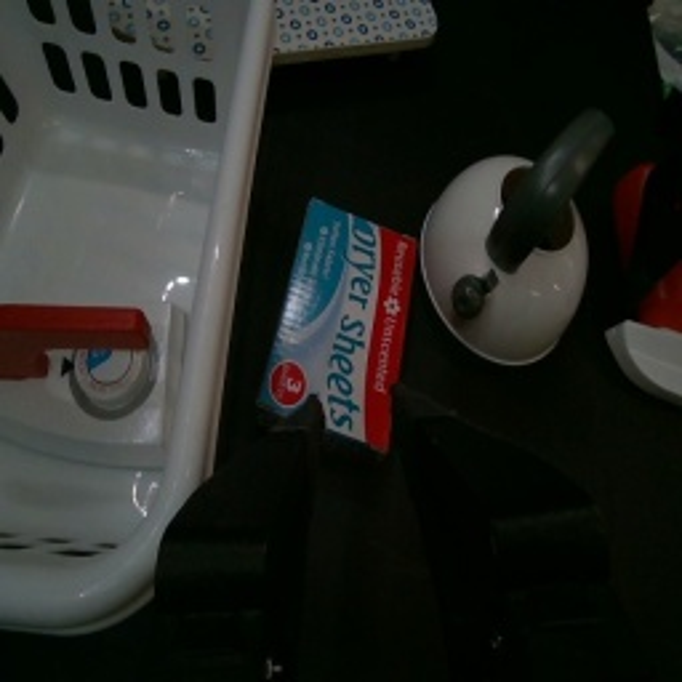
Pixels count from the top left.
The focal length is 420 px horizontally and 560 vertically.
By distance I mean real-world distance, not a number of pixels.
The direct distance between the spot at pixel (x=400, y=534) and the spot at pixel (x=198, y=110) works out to 27 centimeters.
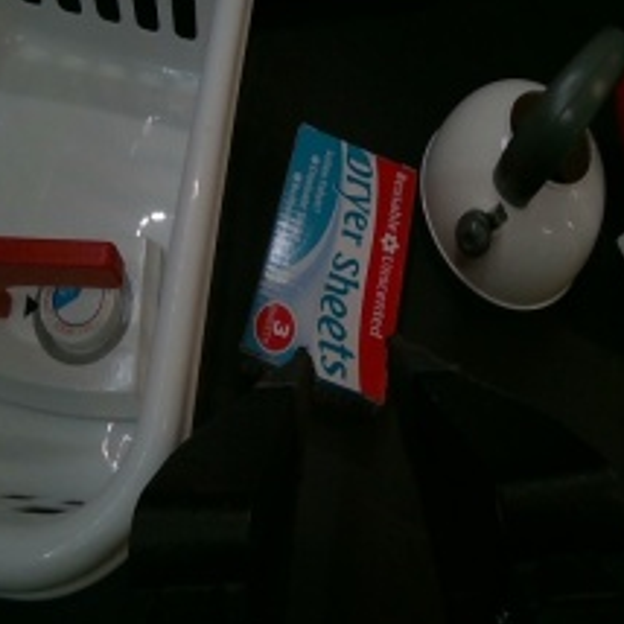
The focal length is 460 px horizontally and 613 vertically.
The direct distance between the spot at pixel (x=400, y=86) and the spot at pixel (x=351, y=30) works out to 5 centimeters.
